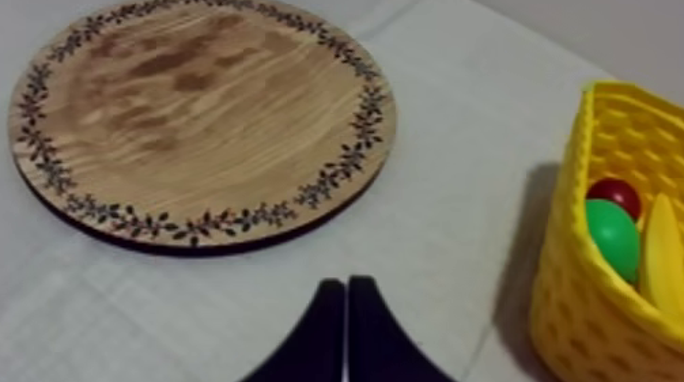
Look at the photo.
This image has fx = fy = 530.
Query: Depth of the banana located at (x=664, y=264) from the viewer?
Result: 33.4 cm
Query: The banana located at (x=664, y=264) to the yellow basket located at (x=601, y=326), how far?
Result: 14.3 cm
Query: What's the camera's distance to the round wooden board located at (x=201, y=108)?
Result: 38.2 cm
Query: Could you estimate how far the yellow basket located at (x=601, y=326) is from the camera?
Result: 23.8 cm
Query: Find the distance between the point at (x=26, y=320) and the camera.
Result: 24.7 cm
